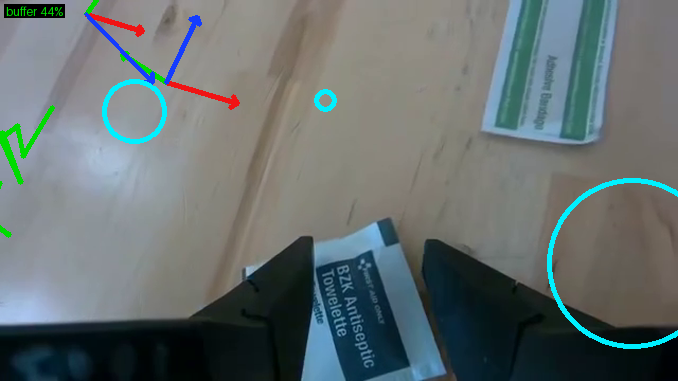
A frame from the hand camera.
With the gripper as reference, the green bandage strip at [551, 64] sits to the right.
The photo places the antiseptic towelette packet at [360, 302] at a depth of 9.9 cm.
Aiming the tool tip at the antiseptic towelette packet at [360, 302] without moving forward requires 0.5 cm left and 0.8 cm down.
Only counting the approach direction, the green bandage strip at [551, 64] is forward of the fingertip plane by 1.5 cm.
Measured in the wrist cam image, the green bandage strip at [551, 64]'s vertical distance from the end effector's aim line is 5.7 cm up.
